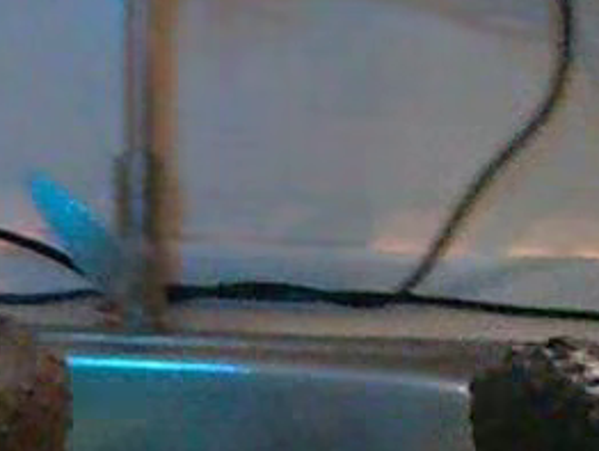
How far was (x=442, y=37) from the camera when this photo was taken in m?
0.513

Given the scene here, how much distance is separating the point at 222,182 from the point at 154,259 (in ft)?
0.246

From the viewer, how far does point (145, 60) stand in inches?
17.86

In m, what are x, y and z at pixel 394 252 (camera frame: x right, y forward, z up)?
(0.053, 0.535, -0.016)

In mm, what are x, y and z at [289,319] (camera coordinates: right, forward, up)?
(-6, 499, -51)

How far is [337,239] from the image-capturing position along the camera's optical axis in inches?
21.10

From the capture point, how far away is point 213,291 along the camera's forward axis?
520mm

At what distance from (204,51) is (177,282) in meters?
0.128

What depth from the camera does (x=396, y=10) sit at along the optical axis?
508mm

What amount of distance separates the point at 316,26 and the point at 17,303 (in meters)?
0.222

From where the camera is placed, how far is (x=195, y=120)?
1.679 feet

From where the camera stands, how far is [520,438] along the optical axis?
0.098m

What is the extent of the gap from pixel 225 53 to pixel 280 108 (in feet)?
0.138

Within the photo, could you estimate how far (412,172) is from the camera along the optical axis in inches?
20.80

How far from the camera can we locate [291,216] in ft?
1.743

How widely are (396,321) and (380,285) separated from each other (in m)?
0.033

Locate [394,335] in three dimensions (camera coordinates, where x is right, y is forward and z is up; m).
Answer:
(0.049, 0.486, -0.058)

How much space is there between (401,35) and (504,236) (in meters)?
0.128
